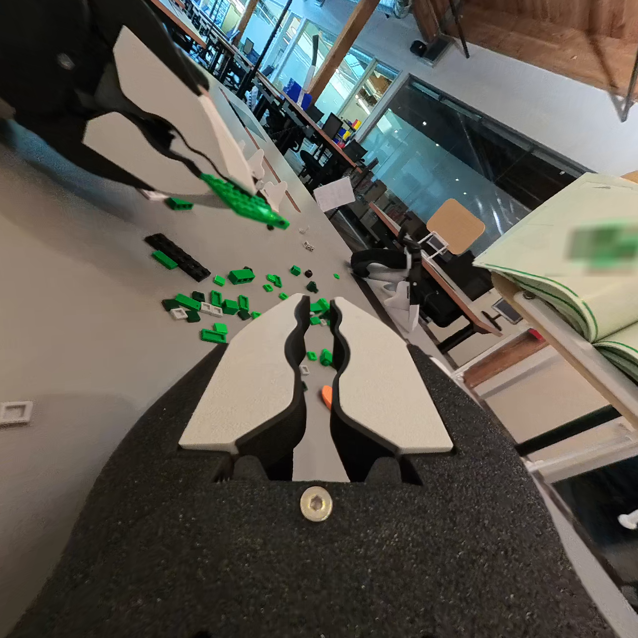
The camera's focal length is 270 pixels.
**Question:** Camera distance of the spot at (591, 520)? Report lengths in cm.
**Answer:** Around 260.9 cm.

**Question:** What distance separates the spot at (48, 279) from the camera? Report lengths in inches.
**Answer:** Around 5.3 in.

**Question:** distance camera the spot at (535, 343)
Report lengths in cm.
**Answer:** Around 195.5 cm.

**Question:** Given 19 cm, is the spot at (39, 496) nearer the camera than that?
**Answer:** Yes.

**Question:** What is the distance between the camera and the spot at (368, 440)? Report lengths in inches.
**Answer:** Around 2.6 in.

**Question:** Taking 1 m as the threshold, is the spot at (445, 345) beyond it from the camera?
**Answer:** Yes.

